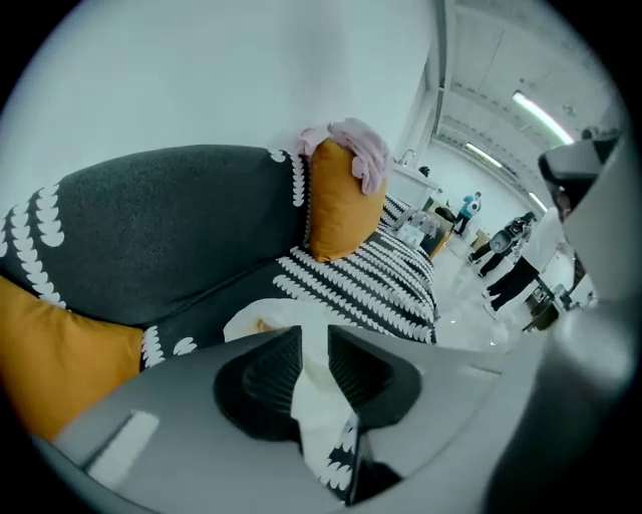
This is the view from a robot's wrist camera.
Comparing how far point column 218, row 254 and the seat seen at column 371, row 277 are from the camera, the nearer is point column 218, row 254.
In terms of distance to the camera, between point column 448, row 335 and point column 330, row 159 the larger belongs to point column 448, row 335.
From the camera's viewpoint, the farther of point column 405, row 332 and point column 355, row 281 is point column 355, row 281.
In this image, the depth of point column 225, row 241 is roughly 0.29 m.
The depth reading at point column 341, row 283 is 0.42 m.
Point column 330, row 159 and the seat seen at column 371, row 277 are 0.36 m apart.
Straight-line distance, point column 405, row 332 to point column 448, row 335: 0.99 m.
